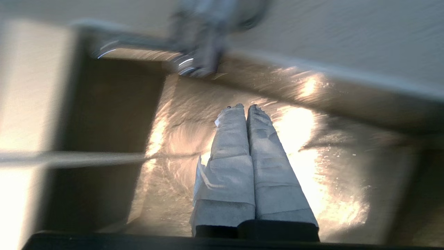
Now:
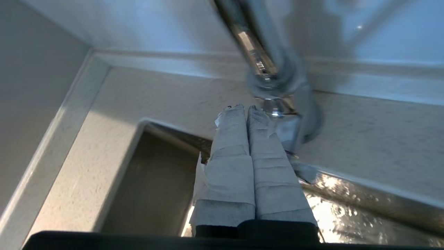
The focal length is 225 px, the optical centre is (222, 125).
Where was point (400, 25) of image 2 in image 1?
out of view
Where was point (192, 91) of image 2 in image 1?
out of view
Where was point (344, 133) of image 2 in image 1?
[296, 12]
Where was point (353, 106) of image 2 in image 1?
out of view
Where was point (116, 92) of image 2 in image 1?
out of view
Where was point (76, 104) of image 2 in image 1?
out of view
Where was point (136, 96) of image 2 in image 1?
out of view
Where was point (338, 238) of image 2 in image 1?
[297, 140]
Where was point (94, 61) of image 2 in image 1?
out of view
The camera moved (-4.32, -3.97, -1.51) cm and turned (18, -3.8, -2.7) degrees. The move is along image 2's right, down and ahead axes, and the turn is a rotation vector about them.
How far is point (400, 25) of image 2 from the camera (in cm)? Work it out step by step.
In image 1: out of view, so can't triangulate
Estimated depth ~ 16.8 cm
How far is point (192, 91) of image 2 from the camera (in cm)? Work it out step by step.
In image 1: out of view, so can't triangulate
Estimated depth ~ 33.0 cm
